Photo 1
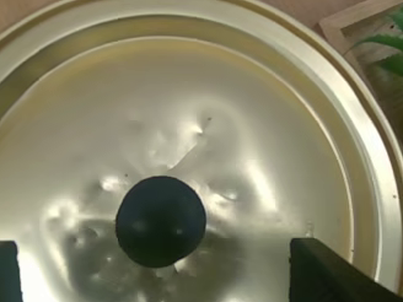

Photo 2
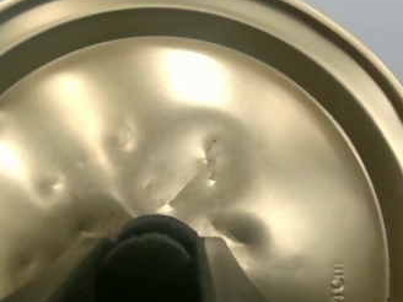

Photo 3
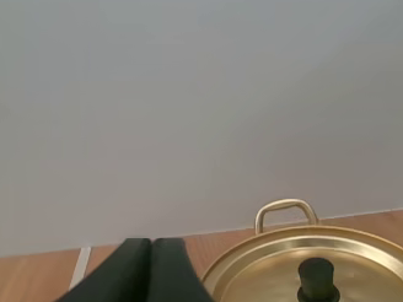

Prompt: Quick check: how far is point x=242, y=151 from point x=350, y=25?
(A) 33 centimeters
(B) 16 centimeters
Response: (B) 16 centimeters

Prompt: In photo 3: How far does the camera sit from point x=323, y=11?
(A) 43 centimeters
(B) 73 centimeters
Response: (A) 43 centimeters

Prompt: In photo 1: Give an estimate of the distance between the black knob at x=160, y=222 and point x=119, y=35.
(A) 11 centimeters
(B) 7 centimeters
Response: (B) 7 centimeters

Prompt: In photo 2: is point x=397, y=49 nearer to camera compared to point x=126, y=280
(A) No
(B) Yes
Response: (A) No

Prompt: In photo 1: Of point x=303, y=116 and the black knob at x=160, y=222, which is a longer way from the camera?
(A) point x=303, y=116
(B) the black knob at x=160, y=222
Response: (A) point x=303, y=116

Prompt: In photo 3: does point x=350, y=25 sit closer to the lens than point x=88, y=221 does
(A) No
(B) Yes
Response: (B) Yes

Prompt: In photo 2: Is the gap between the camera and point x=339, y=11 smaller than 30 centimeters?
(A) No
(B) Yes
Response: (A) No

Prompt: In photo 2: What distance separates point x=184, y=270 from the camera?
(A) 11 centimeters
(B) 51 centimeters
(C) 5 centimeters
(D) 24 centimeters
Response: (A) 11 centimeters

